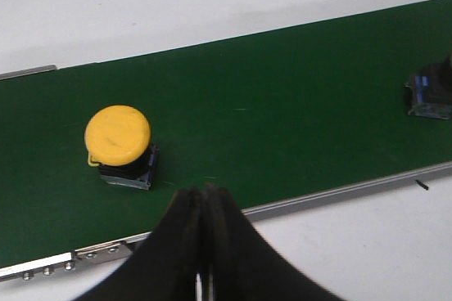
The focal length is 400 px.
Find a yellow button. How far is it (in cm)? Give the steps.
Location: (119, 129)
Edge pixels: (85, 135), (150, 135)
Span in pixels = 150 - 85 = 65 px
Real span: about 3.9 cm
Depth = focal length * real span / span in pixels = 400 * 3.9 / 65 = 24.0 cm
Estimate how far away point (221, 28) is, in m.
0.435
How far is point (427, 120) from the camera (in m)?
0.319
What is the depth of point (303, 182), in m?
0.298
